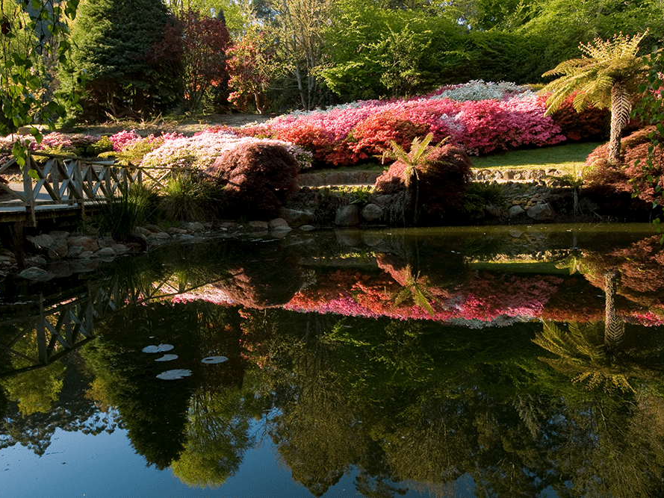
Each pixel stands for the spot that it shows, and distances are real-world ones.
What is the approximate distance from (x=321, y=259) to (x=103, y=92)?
825 inches

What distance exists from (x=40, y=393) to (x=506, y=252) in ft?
19.5

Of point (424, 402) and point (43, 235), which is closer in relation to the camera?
point (424, 402)

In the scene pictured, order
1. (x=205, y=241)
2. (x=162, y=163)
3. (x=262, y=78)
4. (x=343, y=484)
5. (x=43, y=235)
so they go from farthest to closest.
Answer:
1. (x=262, y=78)
2. (x=162, y=163)
3. (x=205, y=241)
4. (x=43, y=235)
5. (x=343, y=484)

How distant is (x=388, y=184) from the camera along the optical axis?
38.9 ft

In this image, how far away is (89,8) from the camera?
74.5 feet

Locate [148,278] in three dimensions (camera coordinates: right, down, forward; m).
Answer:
(-2.16, 0.34, 6.41)

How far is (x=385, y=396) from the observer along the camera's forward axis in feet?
9.11

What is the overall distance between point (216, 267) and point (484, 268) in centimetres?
332

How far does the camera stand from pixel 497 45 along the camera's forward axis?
21.7m

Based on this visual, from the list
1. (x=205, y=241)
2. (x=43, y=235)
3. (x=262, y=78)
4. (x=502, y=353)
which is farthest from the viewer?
(x=262, y=78)

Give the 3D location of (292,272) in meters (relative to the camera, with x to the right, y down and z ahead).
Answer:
(-0.47, 0.27, 6.45)

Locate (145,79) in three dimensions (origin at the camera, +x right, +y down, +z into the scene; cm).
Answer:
(-829, -753, 2427)

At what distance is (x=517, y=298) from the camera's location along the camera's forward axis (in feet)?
15.6

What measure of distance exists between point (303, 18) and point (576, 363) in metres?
21.4

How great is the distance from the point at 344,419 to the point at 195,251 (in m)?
6.53

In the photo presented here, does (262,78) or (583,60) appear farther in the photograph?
(262,78)

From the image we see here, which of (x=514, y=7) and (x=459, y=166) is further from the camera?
(x=514, y=7)

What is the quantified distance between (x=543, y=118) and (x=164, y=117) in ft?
50.9

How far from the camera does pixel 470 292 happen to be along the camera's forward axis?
5044 millimetres

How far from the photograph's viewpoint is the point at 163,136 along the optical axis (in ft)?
51.2

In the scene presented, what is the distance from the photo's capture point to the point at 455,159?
36.2 feet

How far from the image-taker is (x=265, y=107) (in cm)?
2551
